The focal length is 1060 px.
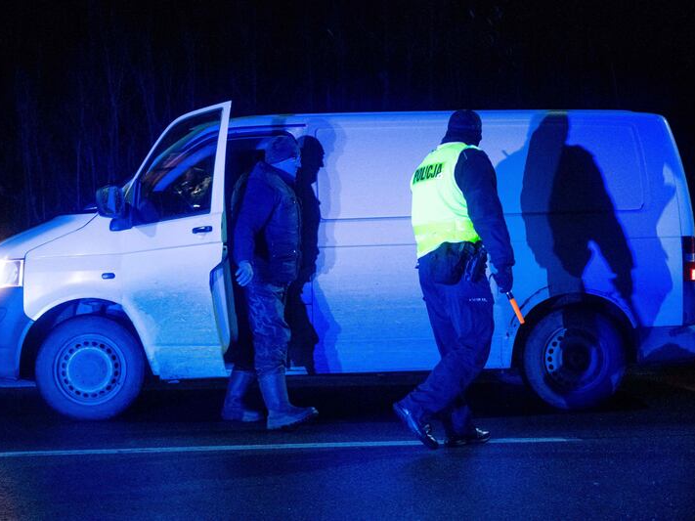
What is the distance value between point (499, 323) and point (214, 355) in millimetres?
1960

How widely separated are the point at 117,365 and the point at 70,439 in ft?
2.53

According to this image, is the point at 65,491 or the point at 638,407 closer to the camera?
the point at 65,491

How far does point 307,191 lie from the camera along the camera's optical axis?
23.9ft

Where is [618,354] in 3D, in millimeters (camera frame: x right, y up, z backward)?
(1884, -653, -7419)

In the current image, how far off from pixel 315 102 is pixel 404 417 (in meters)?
14.7

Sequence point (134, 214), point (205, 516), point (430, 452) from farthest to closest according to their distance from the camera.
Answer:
1. point (134, 214)
2. point (430, 452)
3. point (205, 516)

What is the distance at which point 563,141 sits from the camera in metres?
7.48

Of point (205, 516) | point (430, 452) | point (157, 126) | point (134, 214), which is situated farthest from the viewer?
point (157, 126)

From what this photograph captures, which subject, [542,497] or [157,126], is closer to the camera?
[542,497]

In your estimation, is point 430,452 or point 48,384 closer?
point 430,452

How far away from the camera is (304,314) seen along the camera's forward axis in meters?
7.22

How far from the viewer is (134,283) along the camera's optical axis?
7.17 m

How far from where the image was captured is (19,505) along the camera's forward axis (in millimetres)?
5032

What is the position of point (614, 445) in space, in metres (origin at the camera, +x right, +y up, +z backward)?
(1.55, -1.07, -6.20)

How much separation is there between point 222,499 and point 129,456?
118 centimetres

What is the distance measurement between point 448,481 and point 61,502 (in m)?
1.90

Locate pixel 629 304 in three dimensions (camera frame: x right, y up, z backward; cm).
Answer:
(196, -31, -743)

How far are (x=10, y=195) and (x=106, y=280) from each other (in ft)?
49.4

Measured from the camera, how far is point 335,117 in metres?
7.41

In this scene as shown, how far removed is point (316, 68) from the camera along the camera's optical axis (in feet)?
66.0

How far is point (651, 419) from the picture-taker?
6974mm

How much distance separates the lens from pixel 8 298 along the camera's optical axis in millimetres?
7218
